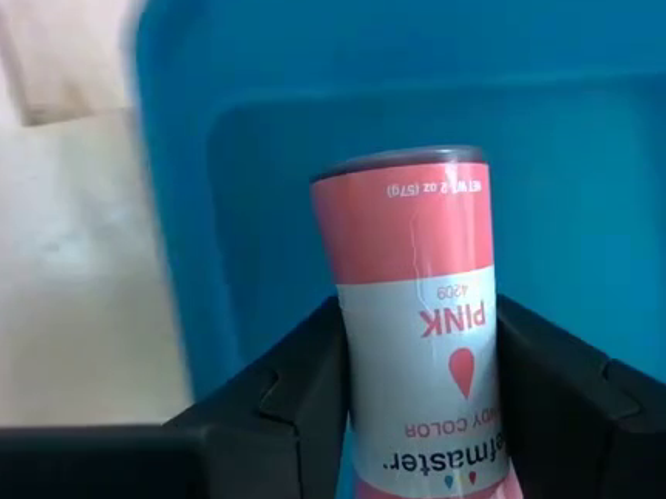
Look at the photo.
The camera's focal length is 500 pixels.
**Depth reading at point (540, 57)? A rough figure will do.**
The camera is 158 mm from point (540, 57).

**Which of the pink bottle at (422, 334) and the blue bin at (631, 166) is at the front, depth-wise?**
That would be the pink bottle.

**Estimate the distance that separates point (206, 215) and point (119, 277). A rough figure will do.**
29 mm or so.

**Out of point (116, 186) and point (544, 13), which one is the farther away?**
I think point (116, 186).

**In three-dimensional space, how far apart are the blue bin at (631, 166) and the pink bottle at (422, 334)? A rough figure will do.**
About 157 mm, straight-line.

**is point (394, 334) nearer to camera compared to point (119, 277)**
Yes.

**Roughly how far is point (540, 57) from point (544, 13) in the actual scene? A rough figure will do.**
I get 40 mm.

